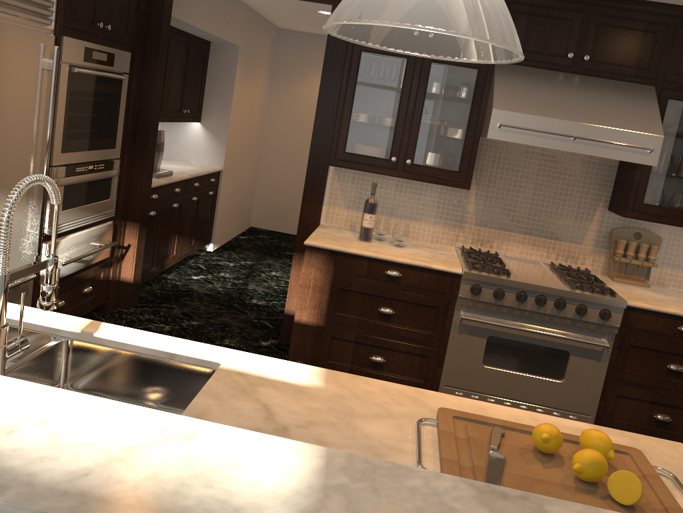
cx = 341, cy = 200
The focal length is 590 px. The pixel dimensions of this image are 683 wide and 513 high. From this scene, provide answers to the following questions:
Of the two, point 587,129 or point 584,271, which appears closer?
point 587,129

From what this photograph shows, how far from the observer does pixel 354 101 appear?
145 inches

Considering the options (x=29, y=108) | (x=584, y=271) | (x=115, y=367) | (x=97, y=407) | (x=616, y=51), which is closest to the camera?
(x=97, y=407)

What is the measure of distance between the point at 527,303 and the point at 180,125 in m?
4.18

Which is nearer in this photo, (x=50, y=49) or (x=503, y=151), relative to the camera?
(x=50, y=49)

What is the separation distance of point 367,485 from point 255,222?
6961 millimetres

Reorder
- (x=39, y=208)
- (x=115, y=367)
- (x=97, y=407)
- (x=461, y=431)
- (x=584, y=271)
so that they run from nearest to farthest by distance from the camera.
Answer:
(x=97, y=407), (x=461, y=431), (x=115, y=367), (x=39, y=208), (x=584, y=271)

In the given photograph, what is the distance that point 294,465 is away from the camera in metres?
0.99

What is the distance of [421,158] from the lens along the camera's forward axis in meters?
3.67

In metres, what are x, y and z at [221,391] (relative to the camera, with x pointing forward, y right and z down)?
(1.57, -0.32, 0.51)

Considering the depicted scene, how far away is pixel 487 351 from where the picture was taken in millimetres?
3458

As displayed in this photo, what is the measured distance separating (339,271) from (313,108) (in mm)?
4356

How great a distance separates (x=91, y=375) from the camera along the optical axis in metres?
1.80

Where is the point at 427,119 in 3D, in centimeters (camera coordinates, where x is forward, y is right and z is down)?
(364, 53, -50)

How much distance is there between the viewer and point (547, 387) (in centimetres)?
343

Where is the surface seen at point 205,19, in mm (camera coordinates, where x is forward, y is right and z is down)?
(4958, -1143, -1528)

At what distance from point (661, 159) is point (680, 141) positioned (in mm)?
150

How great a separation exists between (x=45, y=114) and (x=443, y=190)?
244 centimetres

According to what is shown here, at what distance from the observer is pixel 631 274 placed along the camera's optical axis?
151 inches

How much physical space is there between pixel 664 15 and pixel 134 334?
3311mm

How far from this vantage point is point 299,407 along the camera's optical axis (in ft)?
5.08

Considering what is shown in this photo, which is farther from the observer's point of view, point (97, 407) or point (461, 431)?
point (461, 431)

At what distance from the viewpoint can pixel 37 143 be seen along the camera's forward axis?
3.08 meters
